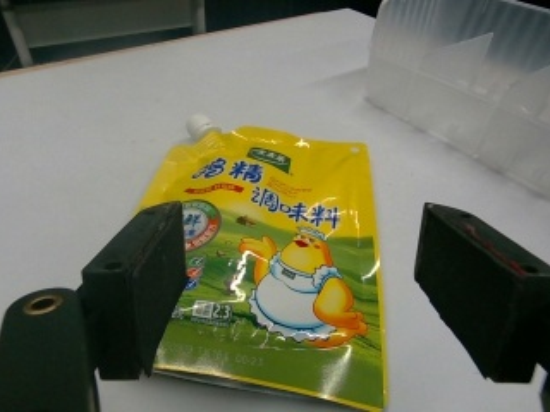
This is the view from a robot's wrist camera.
1. When you look at this picture and think about how far things are from the camera, which would you say is nearer, the pouch seen at (272, 258) or the point at (117, 59)?
I'd say the pouch seen at (272, 258).
2. When you look at this picture and think about how far things are from the camera, which would you say is nearer, the point at (392, 328) or the point at (57, 203)?
I'd say the point at (392, 328).
3. When you look at this picture and think about how far things are from the camera, which would you say is nearer, the point at (433, 84) or the point at (318, 98)?
I'd say the point at (433, 84).
4. Give the 3D distance separating the pouch seen at (272, 258) and the point at (86, 236).
I get 11.9 cm.
5. Find the depth of the point at (76, 284).
20.4 cm, roughly.
6. Can you measure the point at (117, 59) to the point at (433, 84)?
Close to 33.7 cm.
